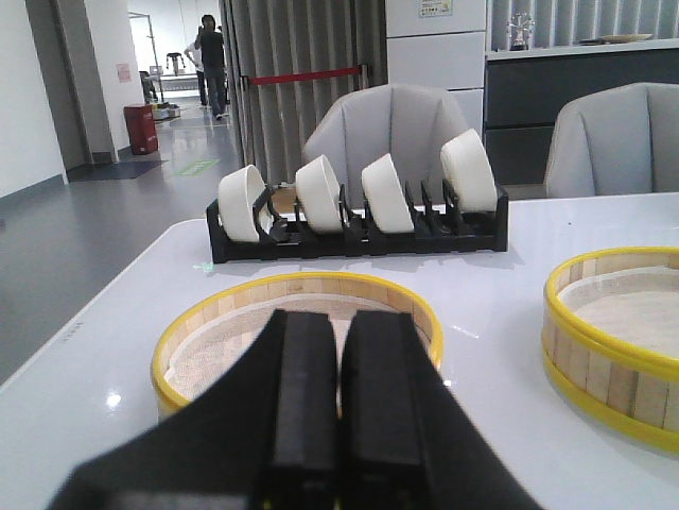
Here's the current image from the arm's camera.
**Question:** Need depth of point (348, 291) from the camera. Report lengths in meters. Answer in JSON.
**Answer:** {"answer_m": 0.504}

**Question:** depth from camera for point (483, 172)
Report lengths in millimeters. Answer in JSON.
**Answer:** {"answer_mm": 680}

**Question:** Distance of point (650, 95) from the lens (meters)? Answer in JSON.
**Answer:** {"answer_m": 1.072}

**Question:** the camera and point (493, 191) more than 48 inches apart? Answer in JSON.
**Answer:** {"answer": false}

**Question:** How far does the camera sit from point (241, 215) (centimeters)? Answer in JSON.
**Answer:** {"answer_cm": 70.5}

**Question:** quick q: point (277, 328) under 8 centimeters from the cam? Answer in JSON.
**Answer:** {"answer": false}

